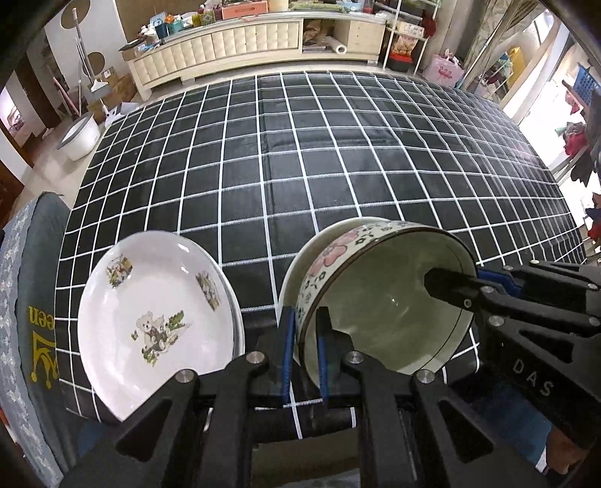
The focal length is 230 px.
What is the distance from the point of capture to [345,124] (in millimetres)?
301

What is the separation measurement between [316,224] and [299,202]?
32mm

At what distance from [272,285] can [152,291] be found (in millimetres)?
117

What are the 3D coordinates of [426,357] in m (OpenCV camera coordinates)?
(0.080, 0.069, 0.123)

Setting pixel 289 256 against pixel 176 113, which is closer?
pixel 289 256

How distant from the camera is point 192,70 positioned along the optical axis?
1003mm

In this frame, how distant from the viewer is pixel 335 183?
0.256 m

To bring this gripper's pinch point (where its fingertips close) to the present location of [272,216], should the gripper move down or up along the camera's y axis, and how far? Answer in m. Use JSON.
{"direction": "up", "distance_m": 0.071}

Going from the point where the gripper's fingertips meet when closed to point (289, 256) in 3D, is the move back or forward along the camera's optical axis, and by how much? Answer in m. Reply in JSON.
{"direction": "forward", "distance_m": 0.091}

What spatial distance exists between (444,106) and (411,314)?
492 mm

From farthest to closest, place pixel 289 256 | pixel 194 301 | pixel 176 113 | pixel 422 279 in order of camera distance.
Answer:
pixel 176 113 → pixel 289 256 → pixel 194 301 → pixel 422 279

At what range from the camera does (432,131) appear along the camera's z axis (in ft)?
1.028

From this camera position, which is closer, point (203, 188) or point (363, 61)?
point (203, 188)

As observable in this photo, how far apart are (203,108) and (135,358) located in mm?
385

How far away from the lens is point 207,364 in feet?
0.528

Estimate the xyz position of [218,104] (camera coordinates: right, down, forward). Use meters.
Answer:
(-0.147, -0.252, 0.318)

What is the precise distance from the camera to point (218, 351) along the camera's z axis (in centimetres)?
15.7

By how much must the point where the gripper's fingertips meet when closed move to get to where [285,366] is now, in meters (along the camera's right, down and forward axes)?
(-0.006, 0.005, -0.057)

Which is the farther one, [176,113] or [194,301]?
[176,113]

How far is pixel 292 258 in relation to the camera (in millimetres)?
221

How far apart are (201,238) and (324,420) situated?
8.52 inches

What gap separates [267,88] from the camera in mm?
338

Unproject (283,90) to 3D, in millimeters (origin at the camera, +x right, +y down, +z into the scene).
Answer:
(-37, -286, 336)

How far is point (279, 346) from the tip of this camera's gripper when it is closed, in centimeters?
4.8

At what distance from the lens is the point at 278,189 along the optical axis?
250mm

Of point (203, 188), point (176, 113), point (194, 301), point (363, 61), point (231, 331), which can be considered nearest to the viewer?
point (231, 331)

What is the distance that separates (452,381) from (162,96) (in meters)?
1.821
